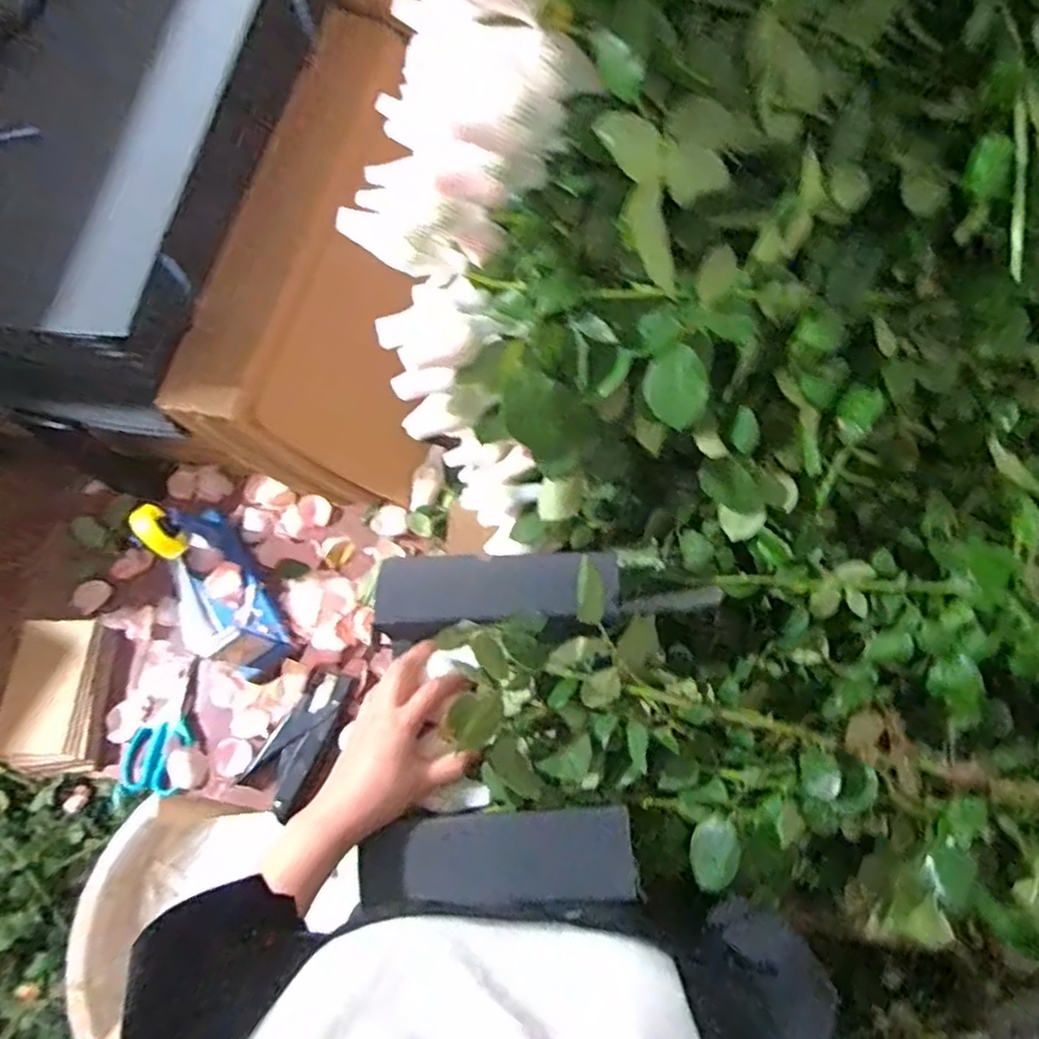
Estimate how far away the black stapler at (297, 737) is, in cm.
69.8
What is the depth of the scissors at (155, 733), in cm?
71.1
